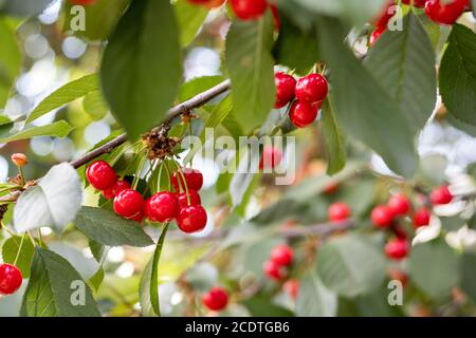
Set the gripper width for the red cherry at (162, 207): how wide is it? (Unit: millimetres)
Approximately 20 millimetres.
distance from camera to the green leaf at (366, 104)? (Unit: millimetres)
That's 432 millimetres.
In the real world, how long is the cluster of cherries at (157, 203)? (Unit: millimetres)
close to 76 millimetres
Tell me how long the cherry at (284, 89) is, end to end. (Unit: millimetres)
I'd say 20 millimetres.
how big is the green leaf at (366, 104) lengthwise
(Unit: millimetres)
around 84 millimetres
